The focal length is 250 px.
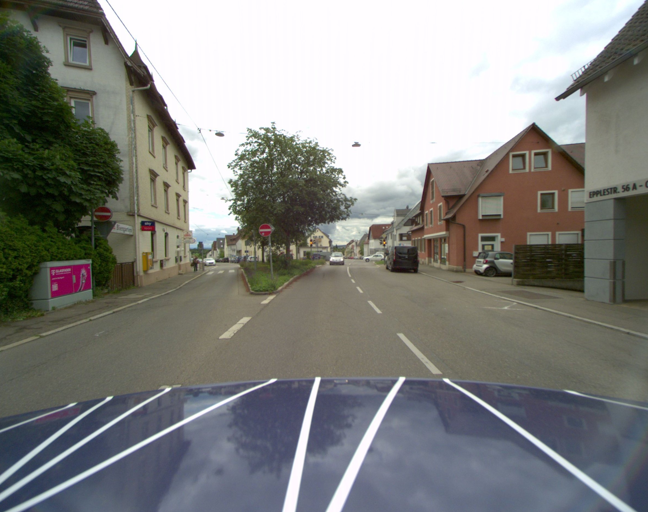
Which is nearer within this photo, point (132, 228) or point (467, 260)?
point (132, 228)

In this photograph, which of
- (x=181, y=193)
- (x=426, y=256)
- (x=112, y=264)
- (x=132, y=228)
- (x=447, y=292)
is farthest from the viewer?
(x=426, y=256)

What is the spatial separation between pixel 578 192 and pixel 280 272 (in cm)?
1975

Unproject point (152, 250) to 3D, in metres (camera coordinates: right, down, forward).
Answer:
(-11.23, -0.35, 16.02)

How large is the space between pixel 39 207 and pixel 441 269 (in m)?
22.7

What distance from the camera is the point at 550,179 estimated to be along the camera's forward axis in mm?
16674

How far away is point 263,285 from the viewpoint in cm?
1039

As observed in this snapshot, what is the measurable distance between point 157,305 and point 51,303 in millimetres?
2786

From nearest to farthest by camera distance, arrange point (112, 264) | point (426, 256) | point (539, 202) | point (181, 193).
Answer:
point (112, 264) < point (539, 202) < point (181, 193) < point (426, 256)

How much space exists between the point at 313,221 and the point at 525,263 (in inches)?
480

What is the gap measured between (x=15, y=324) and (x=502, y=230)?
2328cm

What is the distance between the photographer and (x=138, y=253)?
1325 centimetres

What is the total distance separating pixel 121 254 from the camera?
13.0m

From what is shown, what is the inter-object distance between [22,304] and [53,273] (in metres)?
1.04

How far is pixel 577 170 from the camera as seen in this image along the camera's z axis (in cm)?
1635

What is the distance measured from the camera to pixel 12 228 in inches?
276

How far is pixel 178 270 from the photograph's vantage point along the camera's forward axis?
65.3 feet

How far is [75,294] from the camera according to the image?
8.38 metres

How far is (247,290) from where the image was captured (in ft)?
36.6

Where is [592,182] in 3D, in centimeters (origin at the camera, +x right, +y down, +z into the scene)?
(777, -213, 738)

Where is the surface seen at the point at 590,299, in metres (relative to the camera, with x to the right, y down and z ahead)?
(7.84, 1.29, 7.57)

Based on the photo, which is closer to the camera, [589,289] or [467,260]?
[589,289]
